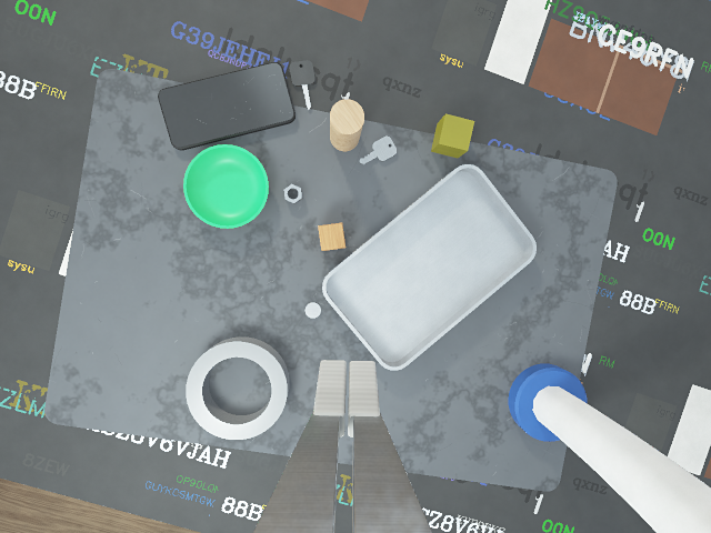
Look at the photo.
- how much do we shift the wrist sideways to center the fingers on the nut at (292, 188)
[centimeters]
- Best guess: 6.8 centimeters to the left.
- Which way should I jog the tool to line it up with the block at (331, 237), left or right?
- For the block at (331, 237), it's left.
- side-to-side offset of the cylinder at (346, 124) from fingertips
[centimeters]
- Roughly 0.6 centimeters to the left for the cylinder at (346, 124).
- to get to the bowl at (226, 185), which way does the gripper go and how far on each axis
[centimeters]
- 14.4 centimeters to the left, 0.9 centimeters up and 34.3 centimeters forward in the hand's frame.
